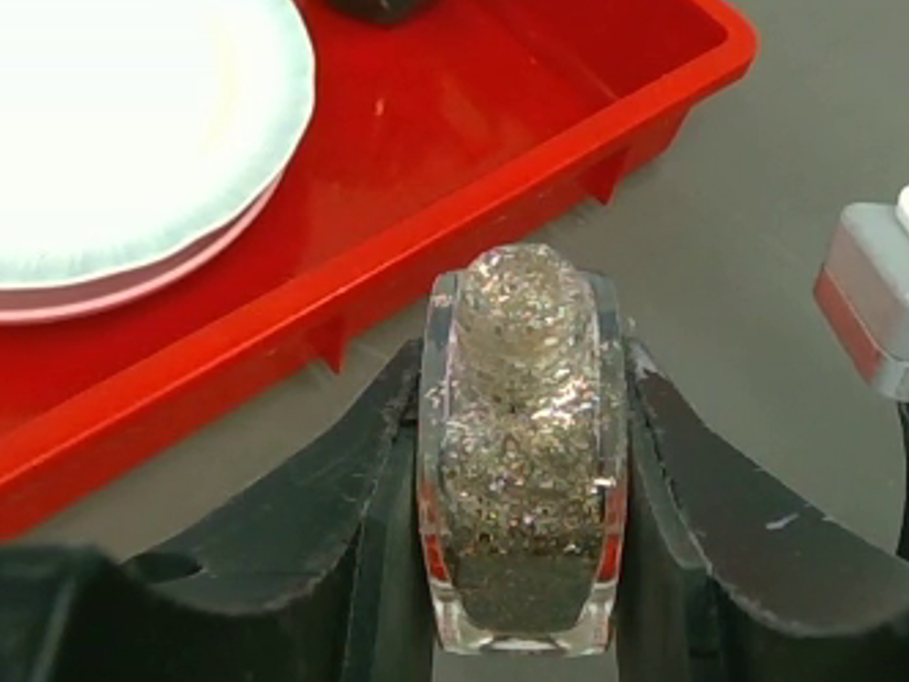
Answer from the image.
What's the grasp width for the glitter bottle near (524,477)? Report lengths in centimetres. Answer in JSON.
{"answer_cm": 2.1}
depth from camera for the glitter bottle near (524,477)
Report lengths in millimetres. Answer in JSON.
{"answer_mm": 103}
